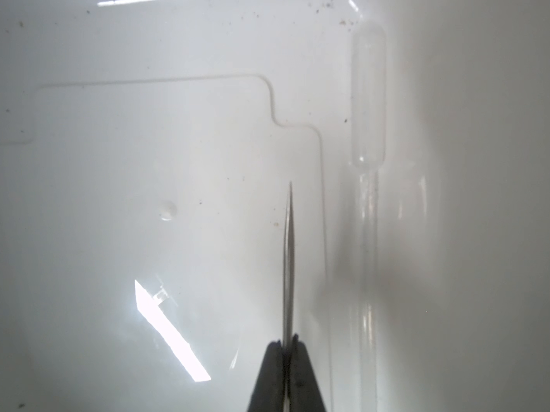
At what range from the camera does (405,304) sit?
12.6cm

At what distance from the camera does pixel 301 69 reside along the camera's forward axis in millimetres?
109

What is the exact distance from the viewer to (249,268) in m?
0.12

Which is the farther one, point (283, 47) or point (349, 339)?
point (349, 339)

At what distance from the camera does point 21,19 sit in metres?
0.11

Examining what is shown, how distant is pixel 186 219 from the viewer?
0.12 metres

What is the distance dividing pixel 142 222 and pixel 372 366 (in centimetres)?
12.9

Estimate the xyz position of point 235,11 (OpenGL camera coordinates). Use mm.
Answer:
(-15, 73, -106)

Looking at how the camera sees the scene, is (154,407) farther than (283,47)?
Yes

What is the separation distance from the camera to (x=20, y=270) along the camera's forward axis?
0.390ft

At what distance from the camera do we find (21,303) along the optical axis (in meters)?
0.12

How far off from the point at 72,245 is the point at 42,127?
0.155ft

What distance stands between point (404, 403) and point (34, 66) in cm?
22.2

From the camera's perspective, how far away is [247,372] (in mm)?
128

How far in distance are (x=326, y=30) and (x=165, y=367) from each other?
0.522 ft

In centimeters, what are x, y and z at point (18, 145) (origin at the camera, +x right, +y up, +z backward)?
(-10.5, 2.3, -11.2)
